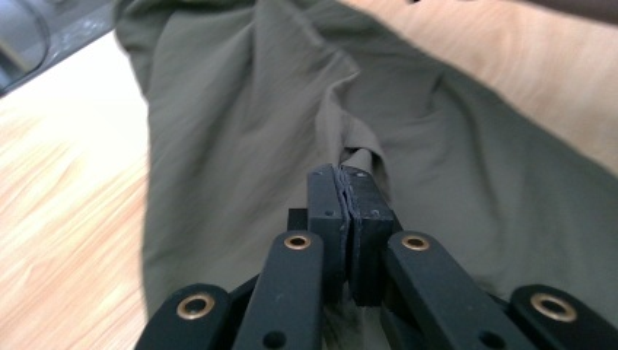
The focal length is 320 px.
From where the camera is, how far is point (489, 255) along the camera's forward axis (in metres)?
0.223

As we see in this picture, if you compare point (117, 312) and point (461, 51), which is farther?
point (461, 51)

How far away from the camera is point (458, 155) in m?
0.264

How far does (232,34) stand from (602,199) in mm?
345

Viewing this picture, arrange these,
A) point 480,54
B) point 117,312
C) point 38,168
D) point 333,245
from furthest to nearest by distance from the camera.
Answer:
point 480,54, point 38,168, point 117,312, point 333,245

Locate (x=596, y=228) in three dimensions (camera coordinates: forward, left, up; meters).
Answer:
(0.230, -0.211, -0.039)

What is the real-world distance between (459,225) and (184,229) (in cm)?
20.3

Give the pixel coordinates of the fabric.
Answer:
[357, 155]

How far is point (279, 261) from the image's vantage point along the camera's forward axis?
6.7 centimetres

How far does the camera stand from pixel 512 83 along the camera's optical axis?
1.018 feet

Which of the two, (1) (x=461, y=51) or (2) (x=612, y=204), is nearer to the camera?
(2) (x=612, y=204)

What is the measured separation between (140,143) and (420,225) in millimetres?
248

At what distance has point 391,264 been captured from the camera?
7.1cm

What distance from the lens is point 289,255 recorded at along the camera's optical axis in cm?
6.9

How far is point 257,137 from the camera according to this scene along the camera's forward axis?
265 millimetres

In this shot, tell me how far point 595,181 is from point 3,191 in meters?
0.481

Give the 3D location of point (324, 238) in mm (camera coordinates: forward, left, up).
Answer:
(82, -4, -16)

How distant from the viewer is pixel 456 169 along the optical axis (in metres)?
0.257
